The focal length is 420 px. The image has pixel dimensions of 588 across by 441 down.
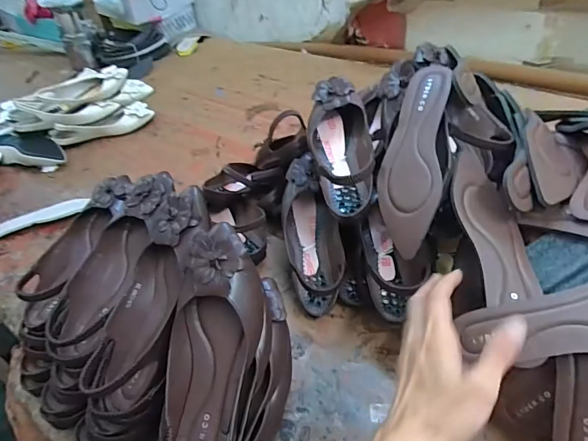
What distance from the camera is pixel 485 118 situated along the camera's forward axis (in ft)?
1.992

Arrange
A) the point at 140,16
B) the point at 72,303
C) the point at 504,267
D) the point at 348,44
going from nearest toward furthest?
the point at 504,267 < the point at 72,303 < the point at 348,44 < the point at 140,16

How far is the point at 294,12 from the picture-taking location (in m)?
1.513

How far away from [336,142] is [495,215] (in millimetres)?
253

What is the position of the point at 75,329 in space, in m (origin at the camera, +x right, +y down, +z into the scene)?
(-0.271, 0.135, 0.501)

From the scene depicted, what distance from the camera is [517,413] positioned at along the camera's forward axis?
45.9 cm

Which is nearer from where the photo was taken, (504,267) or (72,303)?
(504,267)

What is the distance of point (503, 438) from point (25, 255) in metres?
0.874

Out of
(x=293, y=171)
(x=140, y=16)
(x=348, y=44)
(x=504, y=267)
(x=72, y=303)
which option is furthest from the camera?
(x=140, y=16)

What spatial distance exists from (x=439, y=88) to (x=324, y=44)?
102.1cm

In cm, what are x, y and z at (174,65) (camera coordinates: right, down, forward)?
(-46.6, -60.2, 159.4)

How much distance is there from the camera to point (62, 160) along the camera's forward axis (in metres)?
1.110

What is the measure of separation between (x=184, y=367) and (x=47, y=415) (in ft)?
0.736

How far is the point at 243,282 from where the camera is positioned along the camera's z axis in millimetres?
403

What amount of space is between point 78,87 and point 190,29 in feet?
2.853

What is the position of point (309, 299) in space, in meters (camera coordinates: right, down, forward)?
(0.023, 0.120, 0.631)

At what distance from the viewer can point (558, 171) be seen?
0.496 meters

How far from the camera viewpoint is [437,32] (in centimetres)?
123.3

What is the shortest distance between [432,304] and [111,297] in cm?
39.1

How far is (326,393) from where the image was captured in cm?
54.1

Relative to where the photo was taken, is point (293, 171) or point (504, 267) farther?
point (293, 171)

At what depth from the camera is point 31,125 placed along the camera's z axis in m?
1.171

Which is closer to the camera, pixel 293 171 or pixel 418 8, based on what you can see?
pixel 293 171
